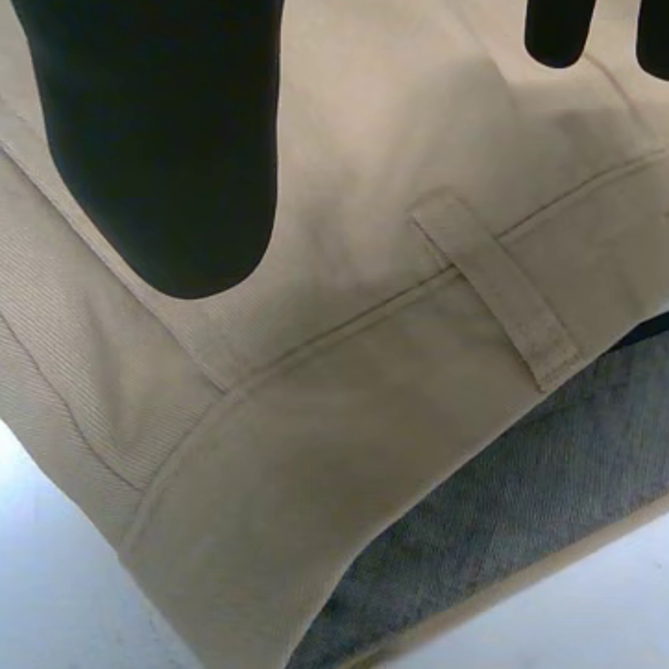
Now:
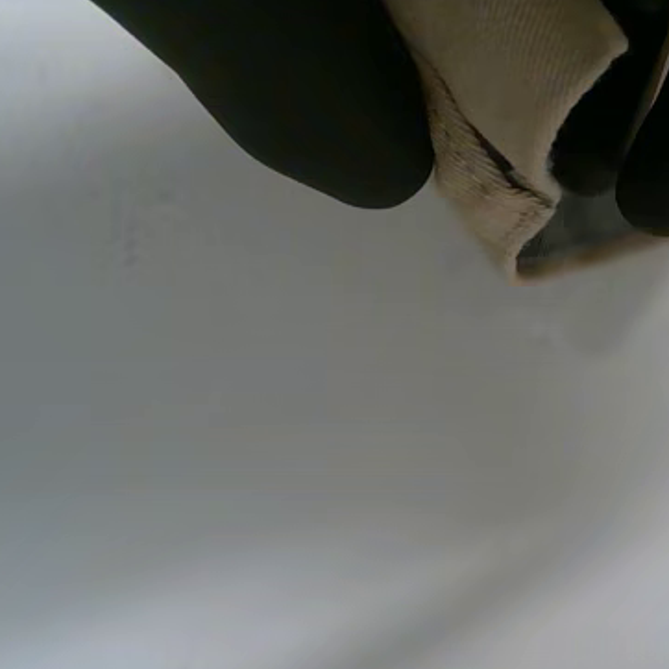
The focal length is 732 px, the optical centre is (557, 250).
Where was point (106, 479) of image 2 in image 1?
out of view
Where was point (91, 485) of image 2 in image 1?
out of view
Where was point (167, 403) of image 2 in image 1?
out of view
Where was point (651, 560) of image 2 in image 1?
out of view
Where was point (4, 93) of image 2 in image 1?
[89, 572]
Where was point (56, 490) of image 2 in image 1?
out of view
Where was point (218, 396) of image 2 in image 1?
out of view
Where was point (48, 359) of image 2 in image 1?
out of view
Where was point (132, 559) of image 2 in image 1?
out of view
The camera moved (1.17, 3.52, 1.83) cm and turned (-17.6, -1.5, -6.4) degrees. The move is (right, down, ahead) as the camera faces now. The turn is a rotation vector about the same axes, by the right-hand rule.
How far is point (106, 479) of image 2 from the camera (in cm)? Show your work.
In image 1: out of view, so can't triangulate
Estimated depth: about 12.5 cm
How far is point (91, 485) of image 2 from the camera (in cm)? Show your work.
In image 1: out of view, so can't triangulate
Estimated depth: about 12.4 cm
